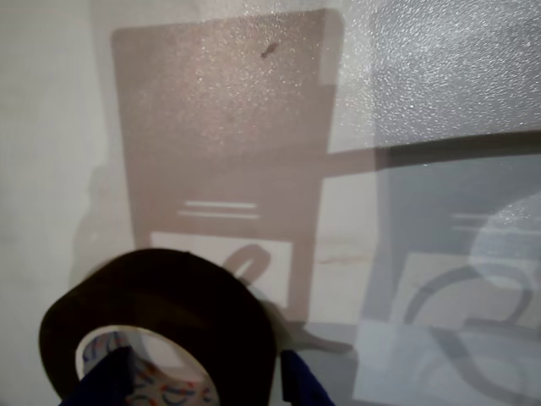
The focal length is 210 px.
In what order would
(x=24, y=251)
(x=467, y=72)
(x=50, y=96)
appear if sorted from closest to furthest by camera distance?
(x=467, y=72) → (x=50, y=96) → (x=24, y=251)

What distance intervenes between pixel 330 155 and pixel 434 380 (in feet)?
0.44

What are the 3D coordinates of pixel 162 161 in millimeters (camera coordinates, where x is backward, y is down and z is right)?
(-93, -19, -45)

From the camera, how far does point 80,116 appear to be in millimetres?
91

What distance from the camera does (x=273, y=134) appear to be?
0.262 ft

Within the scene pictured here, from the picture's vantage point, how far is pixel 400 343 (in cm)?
10.4

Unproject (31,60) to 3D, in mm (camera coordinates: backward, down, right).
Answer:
(-86, -62, -100)

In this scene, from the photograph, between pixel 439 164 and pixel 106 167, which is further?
pixel 106 167

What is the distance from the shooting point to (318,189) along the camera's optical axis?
0.08 meters

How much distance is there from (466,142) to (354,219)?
0.04m

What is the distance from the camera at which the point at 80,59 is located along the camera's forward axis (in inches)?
3.26

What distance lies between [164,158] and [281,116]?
5.4cm

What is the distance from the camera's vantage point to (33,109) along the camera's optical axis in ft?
0.31

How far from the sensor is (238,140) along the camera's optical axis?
0.08 m

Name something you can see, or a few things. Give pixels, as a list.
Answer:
- black tape roll (168, 314)

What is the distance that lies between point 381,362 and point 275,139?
12.8 centimetres

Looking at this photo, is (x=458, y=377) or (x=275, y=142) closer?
(x=275, y=142)

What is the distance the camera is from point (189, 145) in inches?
3.46
